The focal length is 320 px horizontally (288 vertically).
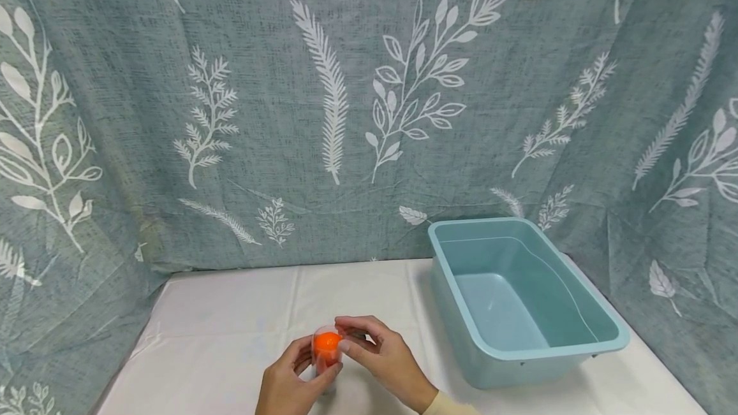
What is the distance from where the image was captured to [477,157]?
0.620 metres

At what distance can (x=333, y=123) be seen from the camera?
21.10 inches

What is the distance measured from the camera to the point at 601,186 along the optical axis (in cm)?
68.7

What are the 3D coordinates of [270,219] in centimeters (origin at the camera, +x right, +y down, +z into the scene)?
(-20.2, 2.7, 65.3)

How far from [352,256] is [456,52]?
1.697ft

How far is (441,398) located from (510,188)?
1.572ft

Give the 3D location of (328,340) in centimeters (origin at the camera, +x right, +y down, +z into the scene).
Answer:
(-5.8, 21.1, 44.5)

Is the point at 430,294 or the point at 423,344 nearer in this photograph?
the point at 423,344

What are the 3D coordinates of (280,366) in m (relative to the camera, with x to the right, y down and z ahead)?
(-0.117, 0.234, 0.413)

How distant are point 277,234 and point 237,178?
0.162 metres

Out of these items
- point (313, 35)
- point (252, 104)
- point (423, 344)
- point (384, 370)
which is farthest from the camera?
point (423, 344)

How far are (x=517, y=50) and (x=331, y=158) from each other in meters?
0.359

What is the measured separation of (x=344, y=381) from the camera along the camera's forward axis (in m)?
0.543

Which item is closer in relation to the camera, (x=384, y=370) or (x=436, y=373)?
(x=384, y=370)

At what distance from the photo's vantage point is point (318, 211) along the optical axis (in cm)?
65.0

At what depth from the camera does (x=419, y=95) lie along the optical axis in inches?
21.34

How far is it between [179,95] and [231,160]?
0.430 feet

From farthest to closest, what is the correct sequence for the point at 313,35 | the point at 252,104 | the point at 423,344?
the point at 423,344 > the point at 252,104 > the point at 313,35

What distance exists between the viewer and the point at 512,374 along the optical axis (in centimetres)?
53.6

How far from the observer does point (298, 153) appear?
0.563 metres

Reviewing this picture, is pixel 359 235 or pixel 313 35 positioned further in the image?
pixel 359 235

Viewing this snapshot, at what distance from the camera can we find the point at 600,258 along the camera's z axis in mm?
720

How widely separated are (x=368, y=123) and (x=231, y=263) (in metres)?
0.476
